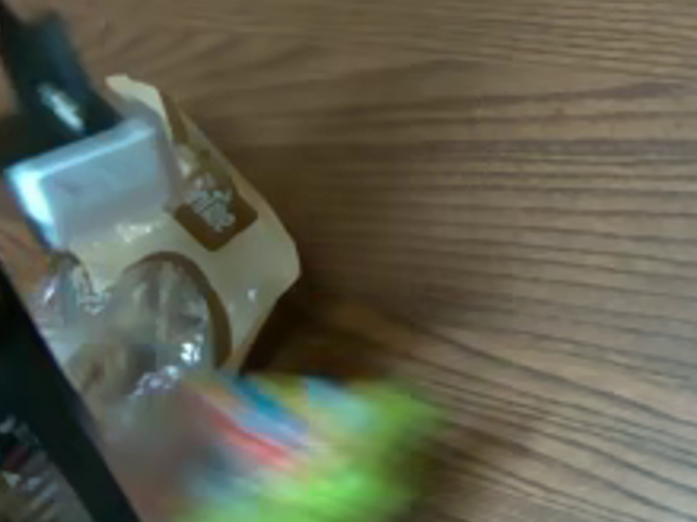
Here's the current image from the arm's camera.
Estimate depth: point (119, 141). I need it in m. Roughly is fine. That's 0.29 m.
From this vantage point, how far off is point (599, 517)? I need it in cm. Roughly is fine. Its depth is about 38 cm.
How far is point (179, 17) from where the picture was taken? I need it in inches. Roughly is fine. About 23 in from the camera.
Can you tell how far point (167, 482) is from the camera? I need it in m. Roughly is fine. The camera is 0.39 m from point (167, 482).
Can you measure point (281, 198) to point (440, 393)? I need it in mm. I'd say 132 mm.
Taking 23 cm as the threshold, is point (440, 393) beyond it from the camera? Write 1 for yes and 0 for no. 1
